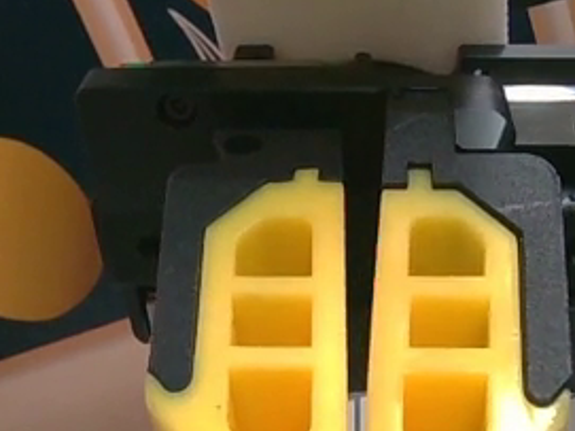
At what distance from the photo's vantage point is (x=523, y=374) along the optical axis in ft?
0.34

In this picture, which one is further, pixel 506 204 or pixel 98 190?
pixel 98 190

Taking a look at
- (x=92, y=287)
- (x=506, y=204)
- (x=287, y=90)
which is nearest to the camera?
(x=506, y=204)

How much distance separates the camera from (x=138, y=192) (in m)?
0.15

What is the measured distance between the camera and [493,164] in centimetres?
12.4

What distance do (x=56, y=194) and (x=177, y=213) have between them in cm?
69.2

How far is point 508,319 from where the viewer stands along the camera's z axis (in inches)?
4.27

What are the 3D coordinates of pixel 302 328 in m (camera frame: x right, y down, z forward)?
(0.002, 0.015, 0.114)

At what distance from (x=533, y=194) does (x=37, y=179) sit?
0.71 metres

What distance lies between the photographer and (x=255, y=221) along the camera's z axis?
0.397 ft

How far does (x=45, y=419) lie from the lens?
86.1 cm

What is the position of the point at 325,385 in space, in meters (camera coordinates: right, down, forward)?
(0.005, 0.022, 0.105)

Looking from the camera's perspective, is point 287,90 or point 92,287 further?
point 92,287

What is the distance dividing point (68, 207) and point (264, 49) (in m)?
0.67

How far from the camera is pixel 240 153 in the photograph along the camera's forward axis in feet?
0.46

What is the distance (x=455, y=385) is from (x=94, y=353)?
2.519 ft

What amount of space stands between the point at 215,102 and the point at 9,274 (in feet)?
2.38

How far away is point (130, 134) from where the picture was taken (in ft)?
0.48

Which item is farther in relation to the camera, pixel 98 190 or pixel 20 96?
pixel 20 96

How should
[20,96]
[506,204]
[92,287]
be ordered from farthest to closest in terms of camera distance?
[92,287] > [20,96] > [506,204]

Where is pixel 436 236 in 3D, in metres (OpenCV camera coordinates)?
(0.022, 0.003, 0.121)

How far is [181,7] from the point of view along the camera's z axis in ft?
2.38

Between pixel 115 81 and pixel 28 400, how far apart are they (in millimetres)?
780
